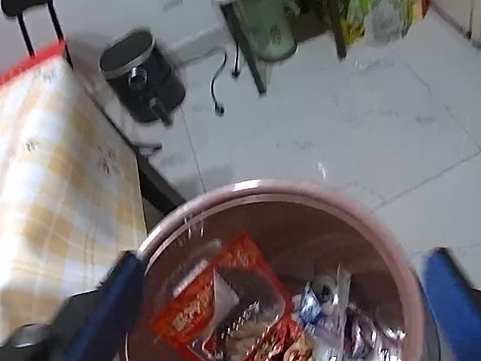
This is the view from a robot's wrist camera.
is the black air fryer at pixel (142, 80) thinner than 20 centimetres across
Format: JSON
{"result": false}
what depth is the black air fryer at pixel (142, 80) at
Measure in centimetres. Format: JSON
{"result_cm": 136.4}
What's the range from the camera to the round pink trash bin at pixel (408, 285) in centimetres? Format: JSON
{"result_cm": 26.9}
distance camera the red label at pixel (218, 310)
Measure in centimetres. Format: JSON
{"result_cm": 36.5}
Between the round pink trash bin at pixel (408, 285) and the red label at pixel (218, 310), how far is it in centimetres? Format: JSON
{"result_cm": 18.9}
